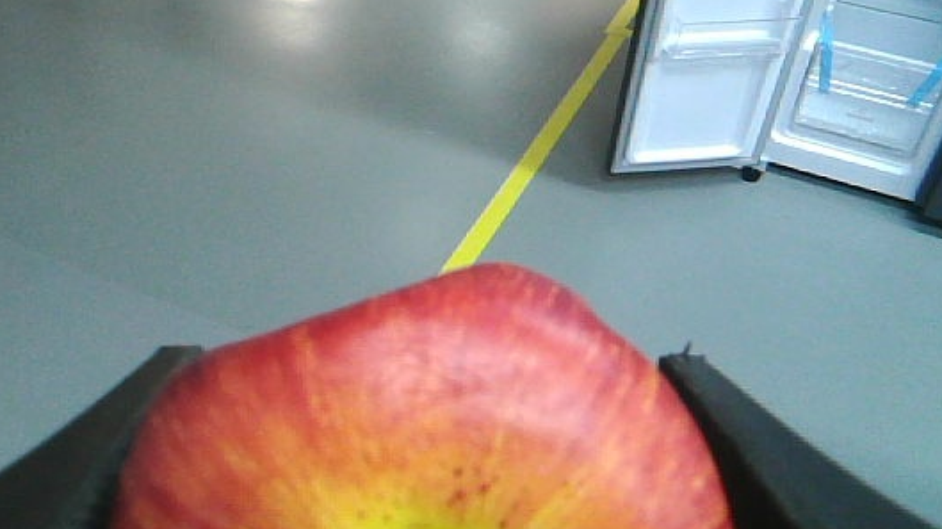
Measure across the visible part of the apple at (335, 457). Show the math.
True span ≈ 5.9 cm
Endpoints: (127, 457), (711, 457)
Span in pixels = 711 - 127 = 584 px
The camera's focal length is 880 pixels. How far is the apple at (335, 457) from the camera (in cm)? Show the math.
Distance = focal length · true span / span in pixels = 880 · 5.9 / 584 = 8.9 cm
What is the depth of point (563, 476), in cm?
8.5
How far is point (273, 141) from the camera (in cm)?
221.1
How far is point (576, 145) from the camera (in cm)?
223.7
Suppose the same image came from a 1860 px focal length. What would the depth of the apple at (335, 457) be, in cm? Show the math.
Distance = focal length · true span / span in pixels = 1860 · 5.9 / 584 = 18.8 cm
